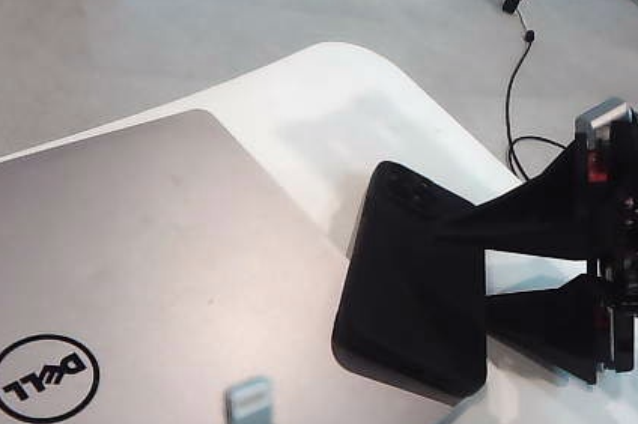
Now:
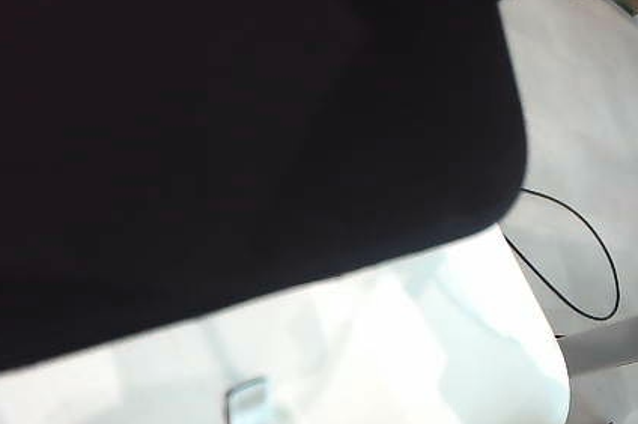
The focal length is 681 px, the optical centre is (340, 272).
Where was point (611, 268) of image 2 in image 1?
out of view
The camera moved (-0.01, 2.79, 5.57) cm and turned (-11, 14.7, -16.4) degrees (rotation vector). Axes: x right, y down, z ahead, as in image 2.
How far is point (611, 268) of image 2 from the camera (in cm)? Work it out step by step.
In image 1: out of view, so can't triangulate
Estimated depth ≈ 203.4 cm
